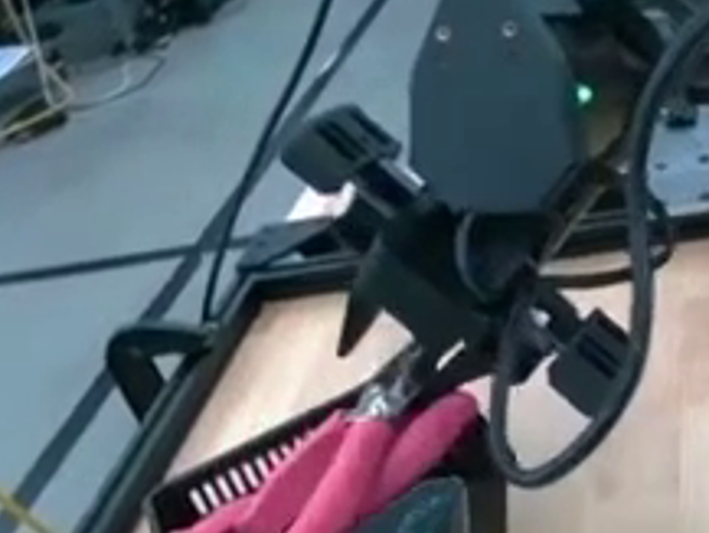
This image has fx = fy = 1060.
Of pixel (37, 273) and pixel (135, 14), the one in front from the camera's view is pixel (37, 273).
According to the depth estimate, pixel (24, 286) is 3.44 metres from the camera.
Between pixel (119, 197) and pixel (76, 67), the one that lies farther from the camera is pixel (76, 67).
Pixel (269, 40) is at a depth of 4.96 metres.
